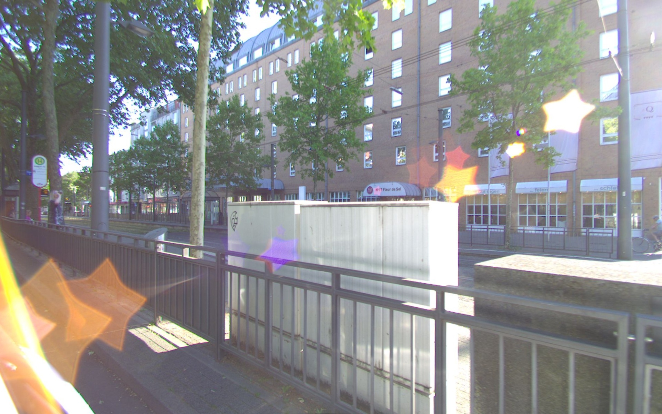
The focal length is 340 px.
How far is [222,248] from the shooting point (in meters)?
15.0

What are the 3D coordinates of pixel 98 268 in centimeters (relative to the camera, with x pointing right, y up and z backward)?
(-378, -102, -572)

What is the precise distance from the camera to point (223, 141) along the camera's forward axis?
1102 inches

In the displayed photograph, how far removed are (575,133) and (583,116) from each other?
9164mm

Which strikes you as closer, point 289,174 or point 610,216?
point 610,216

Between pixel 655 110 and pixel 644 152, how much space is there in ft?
6.74

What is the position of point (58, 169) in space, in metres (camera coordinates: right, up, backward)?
(-9.55, 1.27, -12.26)

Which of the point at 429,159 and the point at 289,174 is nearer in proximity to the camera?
the point at 429,159

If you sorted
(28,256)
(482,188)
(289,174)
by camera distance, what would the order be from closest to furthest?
(28,256), (482,188), (289,174)

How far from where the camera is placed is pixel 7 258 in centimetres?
970

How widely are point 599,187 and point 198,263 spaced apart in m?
24.8

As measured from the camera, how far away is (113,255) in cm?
517

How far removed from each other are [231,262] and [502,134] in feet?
34.6

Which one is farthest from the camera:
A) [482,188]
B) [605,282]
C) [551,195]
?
[482,188]

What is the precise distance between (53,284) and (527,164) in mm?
27757

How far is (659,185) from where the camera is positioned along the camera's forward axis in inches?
810

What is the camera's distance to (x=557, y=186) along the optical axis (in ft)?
77.8

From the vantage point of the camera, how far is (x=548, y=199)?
2455cm

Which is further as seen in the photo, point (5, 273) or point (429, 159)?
point (429, 159)

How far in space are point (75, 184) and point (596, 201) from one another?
81177 millimetres

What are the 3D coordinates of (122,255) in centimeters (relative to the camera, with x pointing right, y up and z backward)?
(-284, -68, -481)

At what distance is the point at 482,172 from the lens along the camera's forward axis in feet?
90.2

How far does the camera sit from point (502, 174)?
21.7 meters
